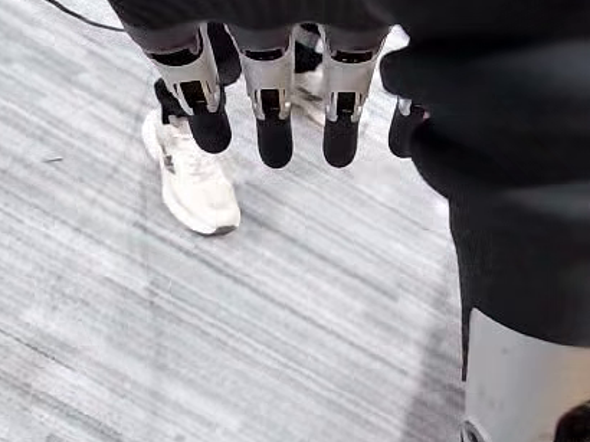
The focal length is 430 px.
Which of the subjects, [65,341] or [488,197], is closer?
[488,197]

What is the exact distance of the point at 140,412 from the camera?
1.771ft

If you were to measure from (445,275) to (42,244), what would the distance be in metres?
0.660

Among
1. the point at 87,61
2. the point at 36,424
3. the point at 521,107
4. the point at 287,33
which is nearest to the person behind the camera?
the point at 521,107

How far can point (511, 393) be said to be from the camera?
0.080 meters

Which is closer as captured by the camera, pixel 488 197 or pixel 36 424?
pixel 488 197

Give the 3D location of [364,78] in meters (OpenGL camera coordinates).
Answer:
(0.026, 0.051, -0.163)

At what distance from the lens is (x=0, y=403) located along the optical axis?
1.679ft

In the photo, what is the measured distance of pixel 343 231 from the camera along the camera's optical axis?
79.5 cm

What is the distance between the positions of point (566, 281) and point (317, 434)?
0.583 m

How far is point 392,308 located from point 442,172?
2.255 ft

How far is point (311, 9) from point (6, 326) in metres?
0.626

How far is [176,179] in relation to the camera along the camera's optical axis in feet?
2.453

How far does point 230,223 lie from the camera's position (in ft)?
2.392

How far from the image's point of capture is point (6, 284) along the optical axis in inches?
23.55

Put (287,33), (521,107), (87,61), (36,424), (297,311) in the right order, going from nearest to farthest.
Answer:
(521,107)
(287,33)
(36,424)
(297,311)
(87,61)

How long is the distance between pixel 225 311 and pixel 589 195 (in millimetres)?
625

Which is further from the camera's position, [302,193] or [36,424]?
[302,193]

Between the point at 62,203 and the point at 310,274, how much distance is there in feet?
1.293

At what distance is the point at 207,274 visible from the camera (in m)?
0.678

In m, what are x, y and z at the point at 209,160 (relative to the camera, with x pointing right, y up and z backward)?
(-0.148, 0.102, -0.782)

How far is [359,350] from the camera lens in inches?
26.04

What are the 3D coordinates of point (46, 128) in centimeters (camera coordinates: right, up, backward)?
(-40.5, 14.7, -76.0)
